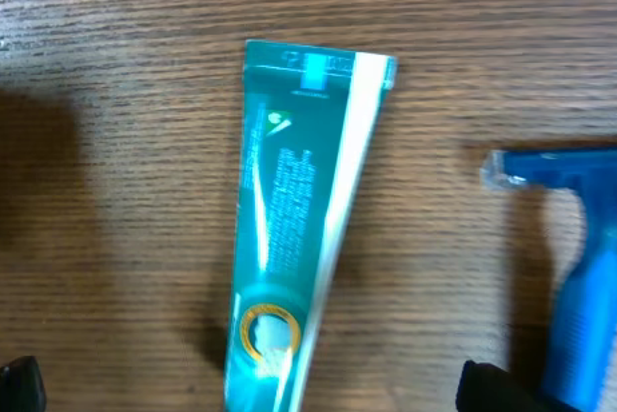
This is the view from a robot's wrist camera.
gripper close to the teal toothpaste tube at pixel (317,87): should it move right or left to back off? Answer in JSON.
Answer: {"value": "left"}
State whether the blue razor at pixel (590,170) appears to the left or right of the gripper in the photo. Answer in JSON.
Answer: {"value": "right"}
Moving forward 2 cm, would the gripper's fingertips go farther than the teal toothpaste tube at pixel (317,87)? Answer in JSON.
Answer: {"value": false}
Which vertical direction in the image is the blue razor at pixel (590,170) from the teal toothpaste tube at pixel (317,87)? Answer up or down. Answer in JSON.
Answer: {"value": "down"}
